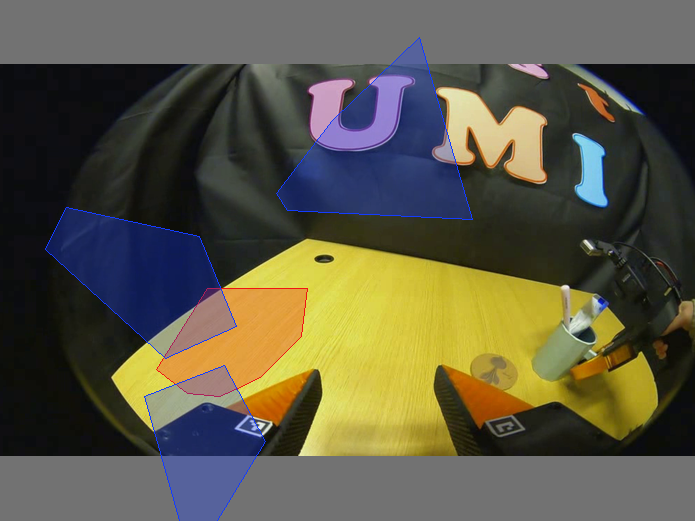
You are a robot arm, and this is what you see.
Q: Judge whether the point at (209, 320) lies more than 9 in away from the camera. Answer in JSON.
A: {"result": true}
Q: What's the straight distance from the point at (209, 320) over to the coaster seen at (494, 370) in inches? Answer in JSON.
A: {"result_in": 19.5}
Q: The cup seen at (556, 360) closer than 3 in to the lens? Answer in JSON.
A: {"result": false}
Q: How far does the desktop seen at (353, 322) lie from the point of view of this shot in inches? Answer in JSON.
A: {"result_in": 14.4}
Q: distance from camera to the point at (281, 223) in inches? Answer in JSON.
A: {"result_in": 26.1}
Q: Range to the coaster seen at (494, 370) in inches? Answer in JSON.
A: {"result_in": 9.7}
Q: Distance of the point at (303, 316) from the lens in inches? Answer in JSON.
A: {"result_in": 14.7}
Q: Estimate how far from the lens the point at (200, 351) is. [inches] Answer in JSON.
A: {"result_in": 10.5}
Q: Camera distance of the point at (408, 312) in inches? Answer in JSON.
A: {"result_in": 15.5}
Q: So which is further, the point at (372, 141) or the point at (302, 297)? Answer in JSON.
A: {"result": "point at (372, 141)"}
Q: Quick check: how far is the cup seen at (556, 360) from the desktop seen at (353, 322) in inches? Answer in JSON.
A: {"result_in": 14.3}
